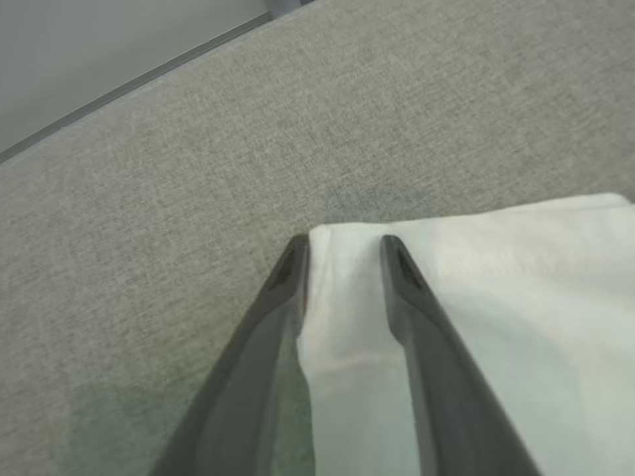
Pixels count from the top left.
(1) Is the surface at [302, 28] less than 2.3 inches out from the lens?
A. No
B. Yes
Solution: A
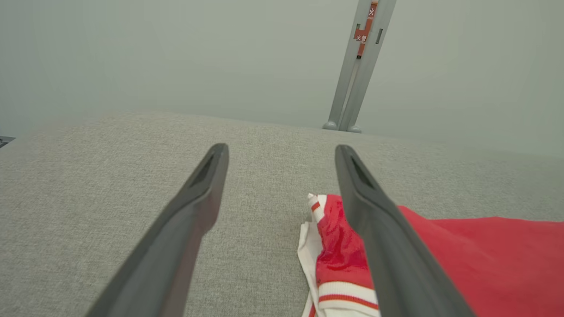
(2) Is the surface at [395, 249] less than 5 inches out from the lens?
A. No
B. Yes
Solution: B
